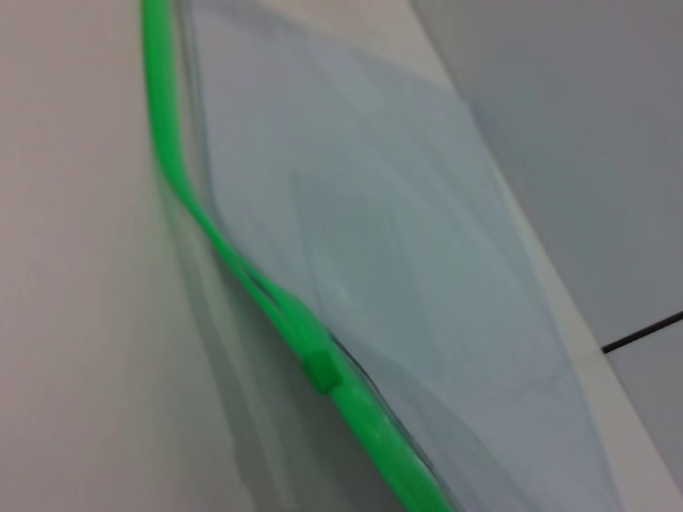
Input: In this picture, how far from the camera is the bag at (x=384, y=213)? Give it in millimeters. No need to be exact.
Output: 309 mm
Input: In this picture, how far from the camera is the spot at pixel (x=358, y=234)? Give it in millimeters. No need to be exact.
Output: 288 mm
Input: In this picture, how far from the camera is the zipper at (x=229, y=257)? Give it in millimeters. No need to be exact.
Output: 235 mm
